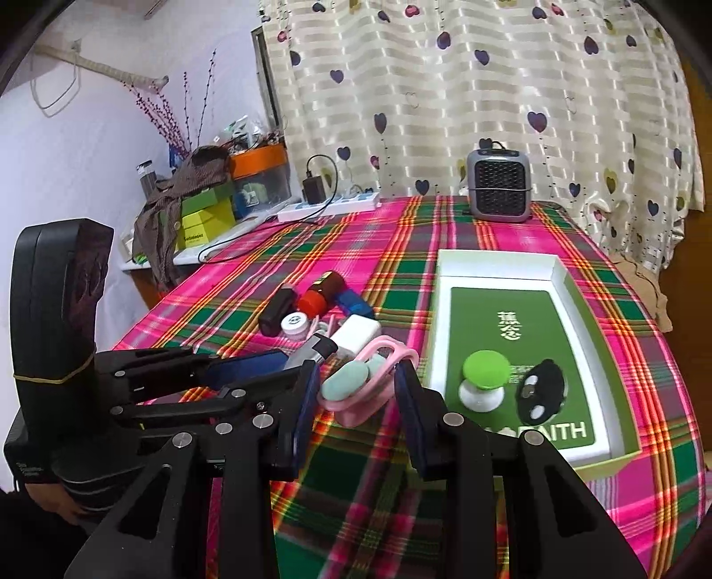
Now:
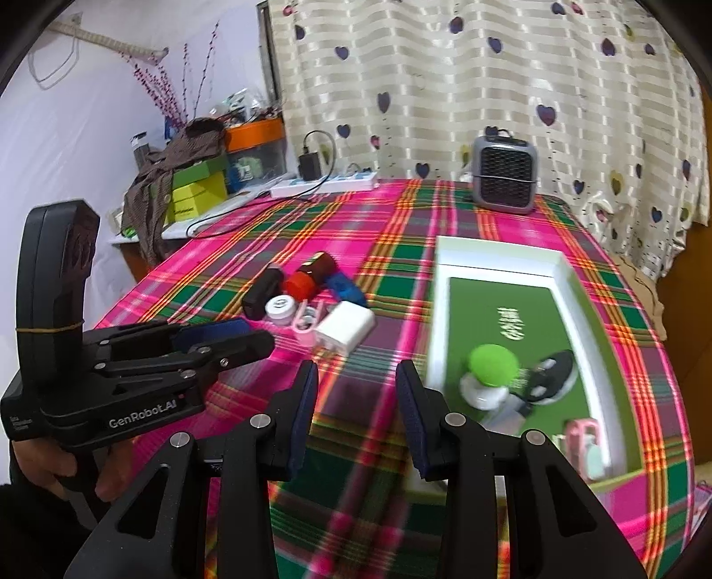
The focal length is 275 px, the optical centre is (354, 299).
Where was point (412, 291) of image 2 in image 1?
[416, 303]
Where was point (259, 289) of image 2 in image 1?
[273, 308]
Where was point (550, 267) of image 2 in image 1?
[548, 271]
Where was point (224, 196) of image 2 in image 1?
[232, 222]
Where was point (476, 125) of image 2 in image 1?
[470, 138]
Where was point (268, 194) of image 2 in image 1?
[275, 218]
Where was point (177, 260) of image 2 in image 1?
[191, 285]
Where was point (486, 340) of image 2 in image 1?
[483, 345]
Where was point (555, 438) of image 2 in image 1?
[553, 429]
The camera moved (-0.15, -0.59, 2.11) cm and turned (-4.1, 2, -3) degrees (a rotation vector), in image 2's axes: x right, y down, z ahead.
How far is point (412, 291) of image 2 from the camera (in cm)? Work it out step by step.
Same point in image 1: (416, 303)
Lens distortion: small
Without the rotation = (416, 303) rotated by (4.1, -2, 3) degrees = (406, 286)
Disparity in x = 406 − 412 = -6 px, too small to triangulate
Depth ≈ 26.8 cm
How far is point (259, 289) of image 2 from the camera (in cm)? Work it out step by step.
Same point in image 1: (273, 308)
Lens distortion: small
Without the rotation = (273, 308) rotated by (4.1, -2, 3) degrees = (263, 284)
Disparity in y = 284 − 289 = -5 px, too small to triangulate
Depth ≈ 25.9 cm
